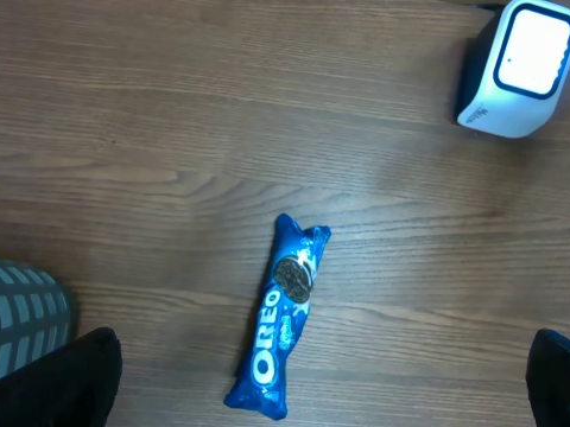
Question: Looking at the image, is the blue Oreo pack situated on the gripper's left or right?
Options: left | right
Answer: left

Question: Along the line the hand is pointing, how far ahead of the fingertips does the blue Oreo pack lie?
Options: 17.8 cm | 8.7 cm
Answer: 17.8 cm

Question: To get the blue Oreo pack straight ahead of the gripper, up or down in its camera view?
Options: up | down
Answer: down

